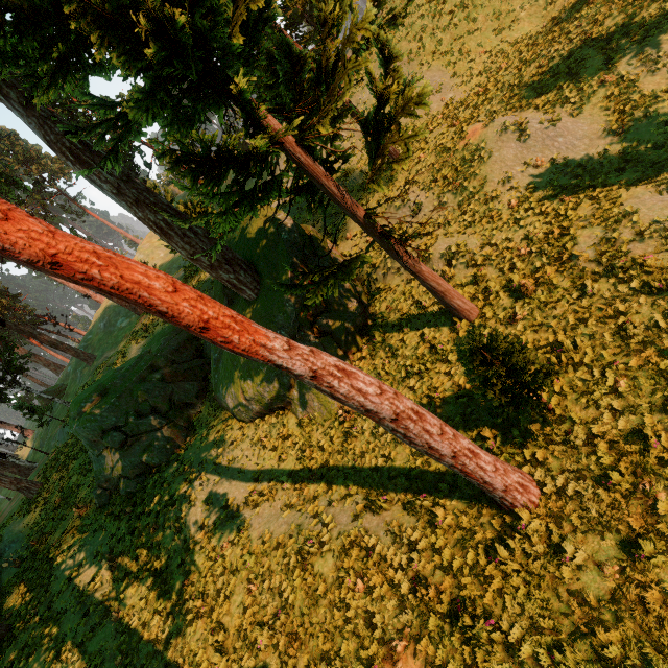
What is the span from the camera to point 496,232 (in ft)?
44.7

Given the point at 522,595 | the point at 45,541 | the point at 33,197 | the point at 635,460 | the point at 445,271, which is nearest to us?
the point at 522,595

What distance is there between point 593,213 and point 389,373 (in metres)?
8.99

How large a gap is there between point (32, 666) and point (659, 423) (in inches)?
868

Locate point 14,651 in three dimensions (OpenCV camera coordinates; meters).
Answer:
(-13.18, 13.09, 13.76)

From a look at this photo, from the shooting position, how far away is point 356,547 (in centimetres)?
933

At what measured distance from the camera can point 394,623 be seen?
24.5 feet

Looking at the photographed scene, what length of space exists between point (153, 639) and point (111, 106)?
16.1m

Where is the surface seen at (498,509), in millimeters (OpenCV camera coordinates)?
(3968, 4245, 8062)

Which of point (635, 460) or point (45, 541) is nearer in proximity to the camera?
point (635, 460)

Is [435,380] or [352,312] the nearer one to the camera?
[435,380]

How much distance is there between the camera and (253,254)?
51.9 feet

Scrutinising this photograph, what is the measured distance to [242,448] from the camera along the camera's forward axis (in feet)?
50.7

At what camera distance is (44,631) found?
13.7m

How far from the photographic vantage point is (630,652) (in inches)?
203

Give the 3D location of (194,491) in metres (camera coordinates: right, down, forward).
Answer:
(-6.05, 6.82, 14.51)

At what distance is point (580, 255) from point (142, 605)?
19709 mm

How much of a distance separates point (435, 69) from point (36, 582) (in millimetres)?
38980

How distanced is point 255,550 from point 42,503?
19.6m

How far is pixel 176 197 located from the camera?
2522 inches

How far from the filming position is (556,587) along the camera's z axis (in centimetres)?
621

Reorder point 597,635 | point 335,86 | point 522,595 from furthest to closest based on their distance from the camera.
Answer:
point 335,86 → point 522,595 → point 597,635

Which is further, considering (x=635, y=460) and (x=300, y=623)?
(x=300, y=623)
